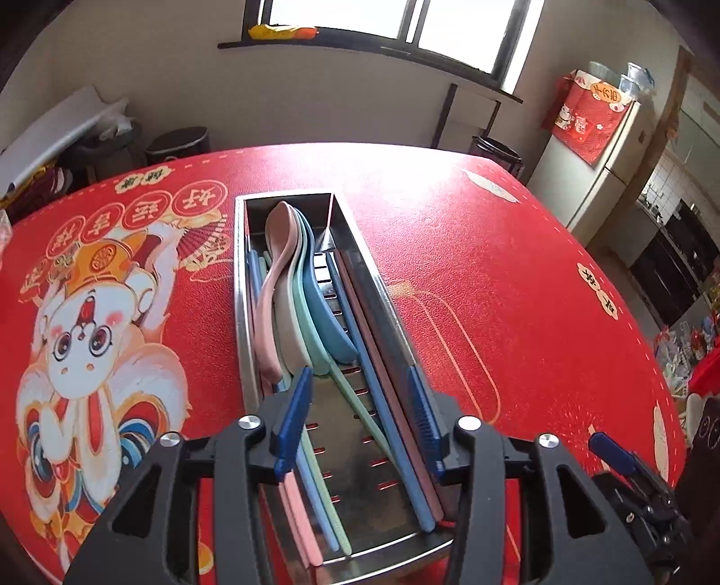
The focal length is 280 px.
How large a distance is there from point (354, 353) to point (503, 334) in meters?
0.143

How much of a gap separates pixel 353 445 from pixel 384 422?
0.024 metres

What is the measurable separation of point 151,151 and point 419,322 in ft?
3.236

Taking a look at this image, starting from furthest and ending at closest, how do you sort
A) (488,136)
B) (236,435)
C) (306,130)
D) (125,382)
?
(488,136) → (306,130) → (125,382) → (236,435)

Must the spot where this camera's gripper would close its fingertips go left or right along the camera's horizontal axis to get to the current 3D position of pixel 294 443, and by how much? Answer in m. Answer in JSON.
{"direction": "left", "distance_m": 0.020}

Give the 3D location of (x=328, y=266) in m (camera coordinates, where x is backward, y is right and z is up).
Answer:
(-0.238, -0.025, 0.028)

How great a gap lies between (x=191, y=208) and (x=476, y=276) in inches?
12.66

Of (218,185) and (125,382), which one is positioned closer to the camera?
(125,382)

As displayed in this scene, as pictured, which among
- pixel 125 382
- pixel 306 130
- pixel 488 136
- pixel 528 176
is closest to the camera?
pixel 125 382

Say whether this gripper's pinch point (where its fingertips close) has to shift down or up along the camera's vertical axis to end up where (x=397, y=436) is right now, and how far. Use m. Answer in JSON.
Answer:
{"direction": "down", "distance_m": 0.049}

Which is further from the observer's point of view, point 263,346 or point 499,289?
point 499,289

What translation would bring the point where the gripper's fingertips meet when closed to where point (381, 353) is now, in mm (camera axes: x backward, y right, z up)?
(-55, 17, -1)

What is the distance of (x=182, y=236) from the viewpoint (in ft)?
0.768

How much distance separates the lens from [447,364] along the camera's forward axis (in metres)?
0.199

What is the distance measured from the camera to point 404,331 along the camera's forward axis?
6.38 inches

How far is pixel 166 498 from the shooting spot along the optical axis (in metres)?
0.041

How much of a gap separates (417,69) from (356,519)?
1406 millimetres

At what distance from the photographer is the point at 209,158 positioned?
341 mm

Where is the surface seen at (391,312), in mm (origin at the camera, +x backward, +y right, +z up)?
(-169, 20, -8)

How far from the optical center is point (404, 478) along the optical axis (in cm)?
14.1

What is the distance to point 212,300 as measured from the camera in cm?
19.8

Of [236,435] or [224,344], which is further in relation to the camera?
[224,344]

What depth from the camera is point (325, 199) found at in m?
0.245

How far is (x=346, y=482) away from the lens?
13.7 centimetres

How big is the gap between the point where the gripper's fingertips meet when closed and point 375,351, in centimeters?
6.2

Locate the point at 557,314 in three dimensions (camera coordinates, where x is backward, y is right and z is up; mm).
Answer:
(-260, 231, -17)

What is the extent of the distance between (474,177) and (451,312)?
1.119 feet
